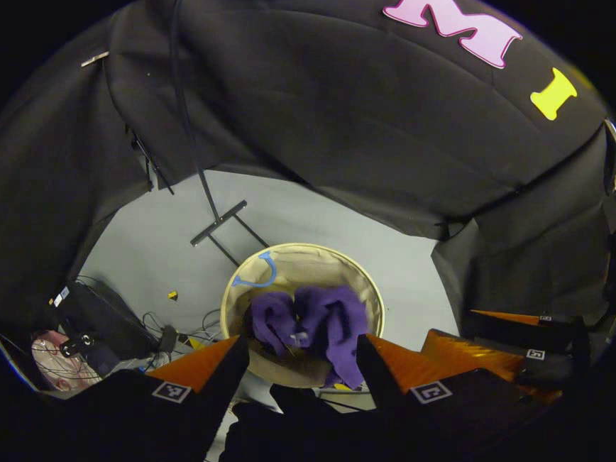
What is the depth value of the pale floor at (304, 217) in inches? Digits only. 40.9
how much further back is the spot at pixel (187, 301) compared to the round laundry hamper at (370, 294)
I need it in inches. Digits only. 11.9
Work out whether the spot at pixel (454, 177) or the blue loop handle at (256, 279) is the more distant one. spot at pixel (454, 177)
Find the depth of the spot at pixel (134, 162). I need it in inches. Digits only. 34.1
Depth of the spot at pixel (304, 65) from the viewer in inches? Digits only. 18.7
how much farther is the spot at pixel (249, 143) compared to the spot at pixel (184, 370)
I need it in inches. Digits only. 29.0
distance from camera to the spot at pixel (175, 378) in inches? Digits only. 2.9
